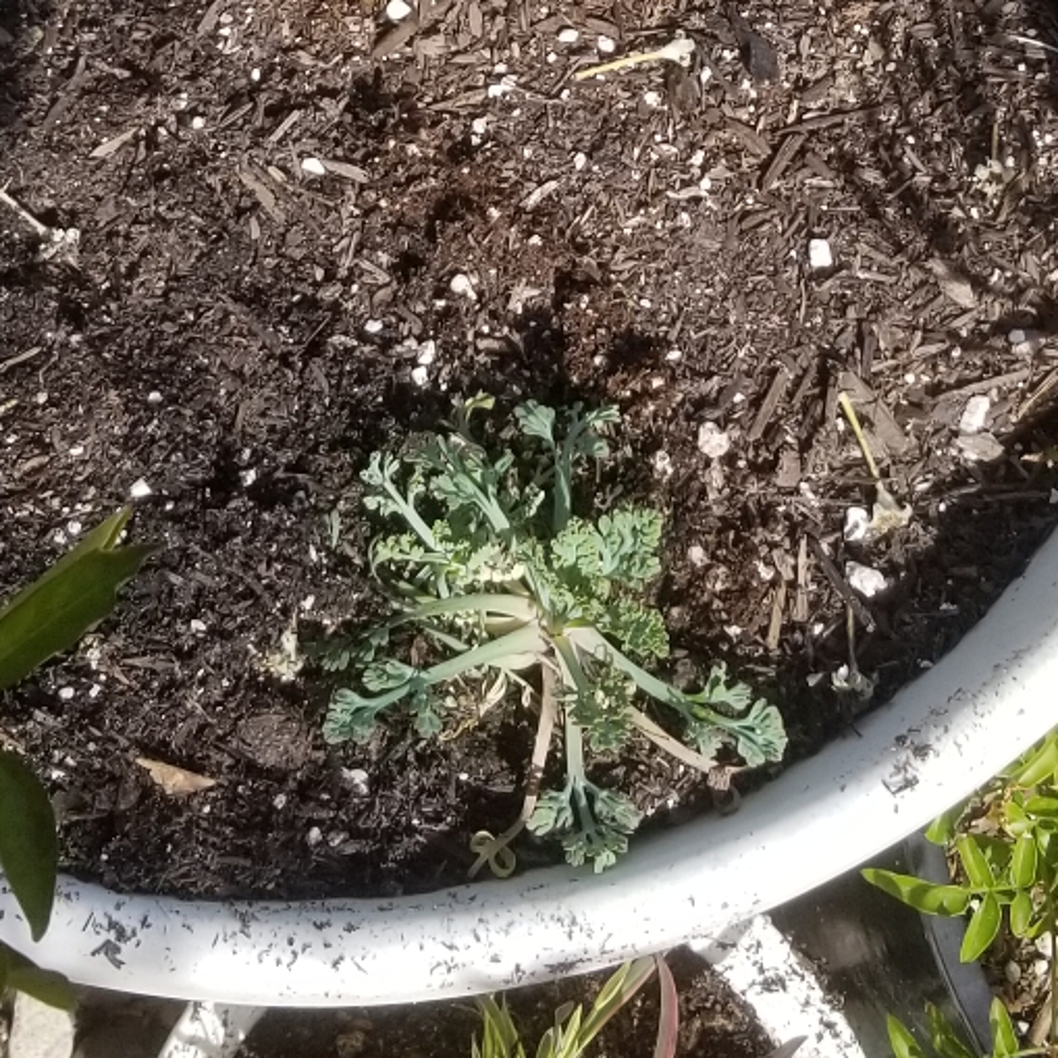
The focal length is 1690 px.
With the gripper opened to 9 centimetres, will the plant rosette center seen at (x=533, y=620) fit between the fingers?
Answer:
No.
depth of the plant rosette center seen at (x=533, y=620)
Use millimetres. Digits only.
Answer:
504
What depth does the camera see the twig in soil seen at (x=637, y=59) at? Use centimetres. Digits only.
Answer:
55.6
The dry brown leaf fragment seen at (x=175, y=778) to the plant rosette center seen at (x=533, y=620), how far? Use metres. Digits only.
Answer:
0.120
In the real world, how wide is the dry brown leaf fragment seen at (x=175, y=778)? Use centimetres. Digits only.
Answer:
0.9
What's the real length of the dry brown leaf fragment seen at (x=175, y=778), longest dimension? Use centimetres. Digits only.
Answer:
2.4
